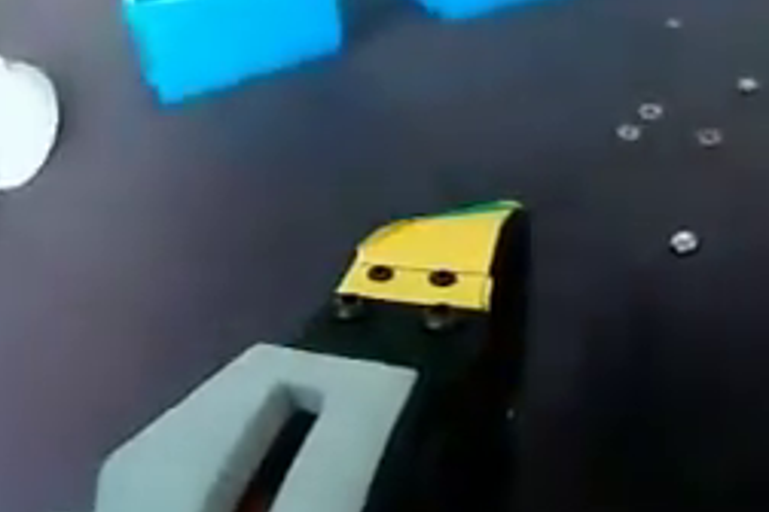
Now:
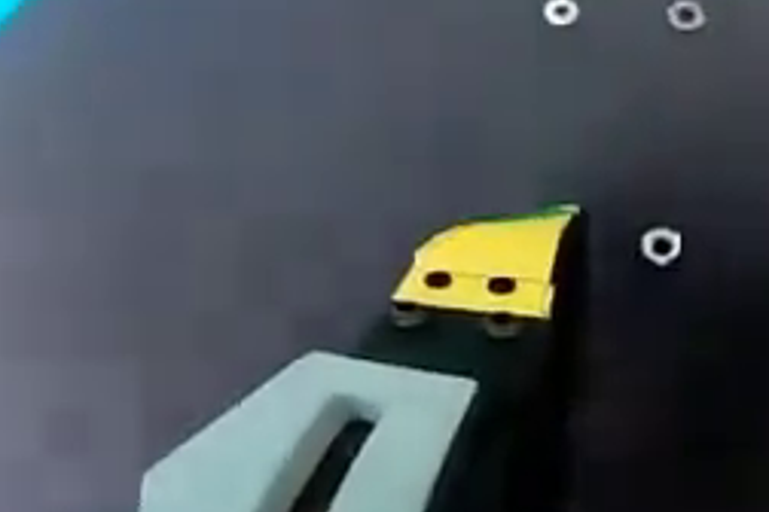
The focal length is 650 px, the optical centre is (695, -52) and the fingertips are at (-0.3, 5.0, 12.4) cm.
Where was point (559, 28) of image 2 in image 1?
[626, 143]
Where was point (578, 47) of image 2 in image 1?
[635, 159]
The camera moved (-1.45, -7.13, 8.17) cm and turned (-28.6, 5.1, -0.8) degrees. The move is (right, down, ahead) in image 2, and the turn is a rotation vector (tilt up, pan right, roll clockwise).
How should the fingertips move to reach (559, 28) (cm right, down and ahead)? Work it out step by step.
In image 1: (626, 143)
Lens distortion: small
Corrected for the turn = (626, 143) rotated by (28.6, -5.1, 0.8) degrees = (567, -190)
Disparity in y = -190 - 28 = -218 px
Pixels from centre = -190 - (-52) = -138 px
Depth = (focal length · move down - pixels from centre · move ahead) / disparity = (650 · (-7.13) - (-138) · 8.17) / (-218) = (-4634.5 - (-1127.46)) / (-218) = -3507.04 / (-218) = 16.1 cm
Right of the camera = (x - centre x) · depth / focal length = (559 - 695) · 16.1 / 650 = -3.4 cm
Down from the camera = (y - centre y) · depth / focal length = (28 - (-52)) · 16.1 / 650 = 2.0 cm
Offset = (right, down, depth) - fingertips = (-3.4, 2.0, 16.1) - (-0.3, 5.0, 12.4) = (-3.1, -3.0, 3.7) cm
Between the fingers? no
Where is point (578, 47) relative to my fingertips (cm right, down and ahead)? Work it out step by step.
In image 1: (635, 159)
Lens distortion: small
Corrected for the turn = (635, 159) rotated by (28.6, -5.1, 0.8) degrees = (577, -175)
Disparity in y = -175 - 47 = -222 px
Pixels from centre = -175 - (-52) = -123 px
Depth = (focal length · move down - pixels from centre · move ahead) / disparity = (650 · (-7.13) - (-123) · 8.17) / (-222) = (-4634.5 - (-1004.91)) / (-222) = -3629.59 / (-222) = 16.3 cm
Right of the camera = (x - centre x) · depth / focal length = (578 - 695) · 16.3 / 650 = -2.9 cm
Down from the camera = (y - centre y) · depth / focal length = (47 - (-52)) · 16.3 / 650 = 2.5 cm
Offset = (right, down, depth) - fingertips = (-2.9, 2.5, 16.3) - (-0.3, 5.0, 12.4) = (-2.6, -2.5, 3.9) cm
Between the fingers? no
